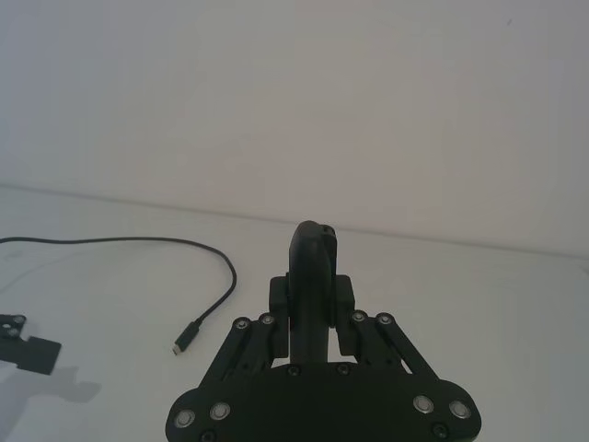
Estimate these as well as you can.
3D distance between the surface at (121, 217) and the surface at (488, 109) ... 53.8cm
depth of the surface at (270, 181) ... 56.2cm
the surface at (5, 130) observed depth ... 62.4cm
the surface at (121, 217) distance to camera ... 55.7cm
